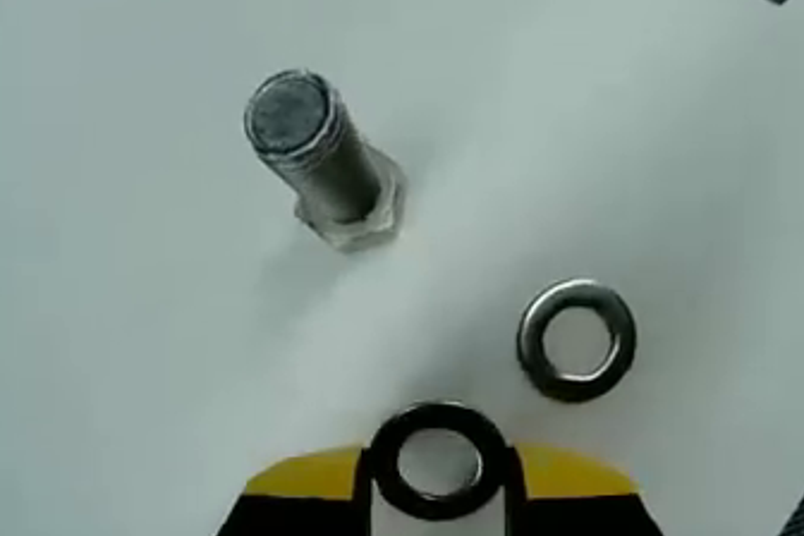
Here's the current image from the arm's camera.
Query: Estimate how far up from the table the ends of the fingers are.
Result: 2.0 cm.
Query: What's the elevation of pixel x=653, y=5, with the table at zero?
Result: 0.0 cm.
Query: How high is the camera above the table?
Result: 15.1 cm.
